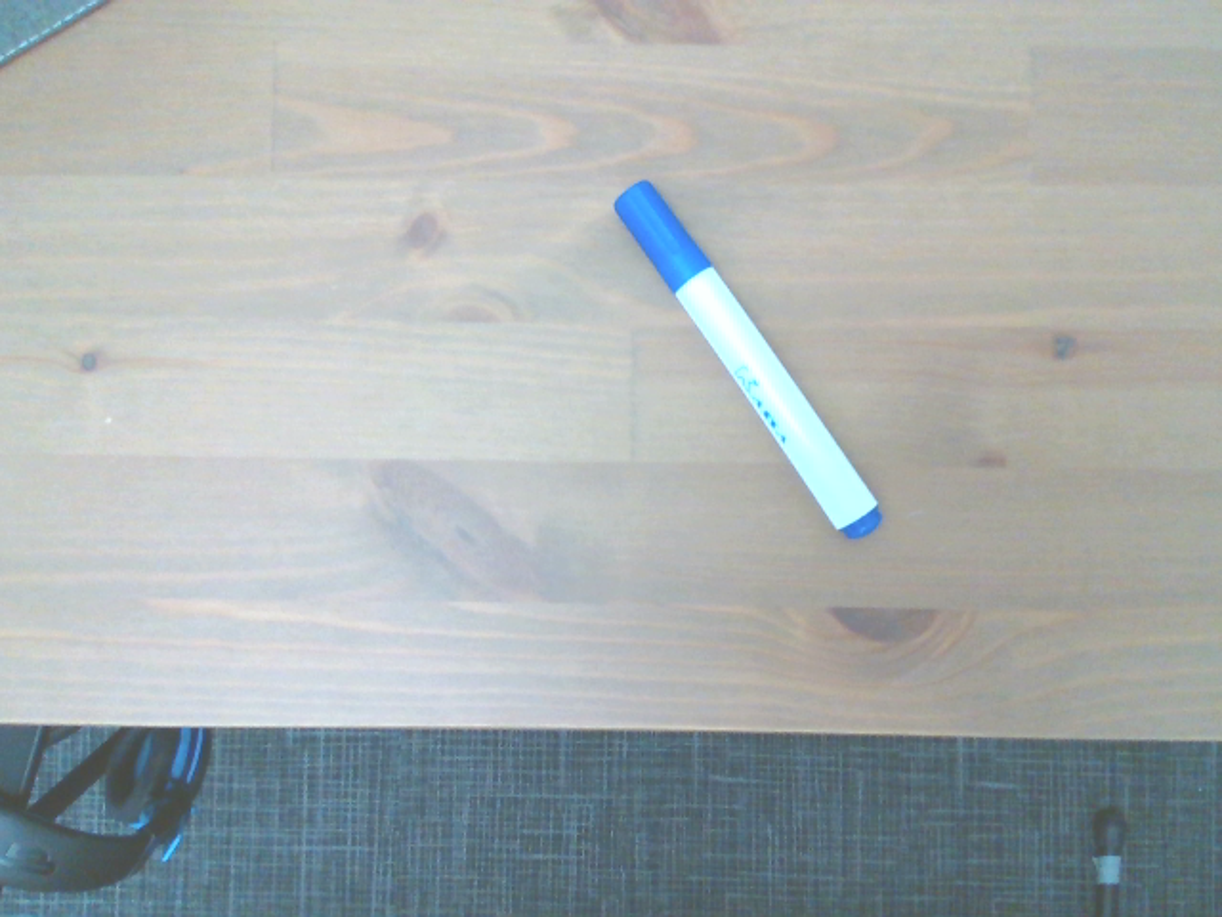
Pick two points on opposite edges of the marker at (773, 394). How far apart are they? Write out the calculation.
Actual span ≈ 13.1 cm
Edges: (630, 188), (868, 531)
Apparent span = √((868 − 630)² + (531 − 188)²) = 417 px
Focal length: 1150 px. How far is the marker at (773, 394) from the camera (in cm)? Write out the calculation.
Depth = focal length × actual span / apparent span = 1150 × 13.1 / 417 = 36.1 cm
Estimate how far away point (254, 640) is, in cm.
37.1
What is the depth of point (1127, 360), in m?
0.37
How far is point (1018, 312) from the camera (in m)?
0.38
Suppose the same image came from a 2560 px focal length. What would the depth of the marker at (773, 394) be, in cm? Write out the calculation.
Depth = focal length × actual span / apparent span = 2560 × 13.1 / 417 = 80.4 cm
